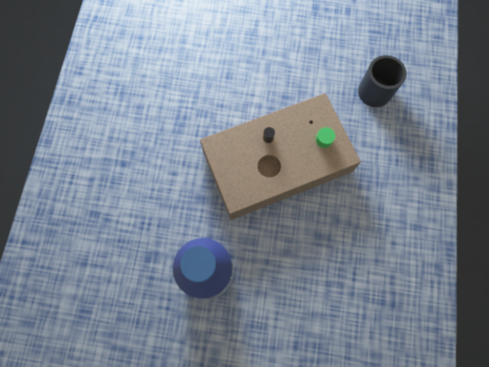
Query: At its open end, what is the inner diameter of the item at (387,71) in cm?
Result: 3.9
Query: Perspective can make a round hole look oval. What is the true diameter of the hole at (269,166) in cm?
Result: 2.8
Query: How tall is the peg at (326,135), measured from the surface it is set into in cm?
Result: 1.4
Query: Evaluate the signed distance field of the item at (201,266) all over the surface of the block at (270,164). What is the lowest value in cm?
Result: 3.9
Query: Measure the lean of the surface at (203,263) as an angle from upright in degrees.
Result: 90
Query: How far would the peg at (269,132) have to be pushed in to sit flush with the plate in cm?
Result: 1.7
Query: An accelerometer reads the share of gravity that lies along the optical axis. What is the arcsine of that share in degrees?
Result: 74
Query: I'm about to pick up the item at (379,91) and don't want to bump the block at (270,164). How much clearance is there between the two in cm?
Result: 5.4
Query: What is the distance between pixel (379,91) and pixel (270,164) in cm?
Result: 16.1
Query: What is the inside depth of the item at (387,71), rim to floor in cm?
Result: 4.7
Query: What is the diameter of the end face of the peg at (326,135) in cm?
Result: 2.1
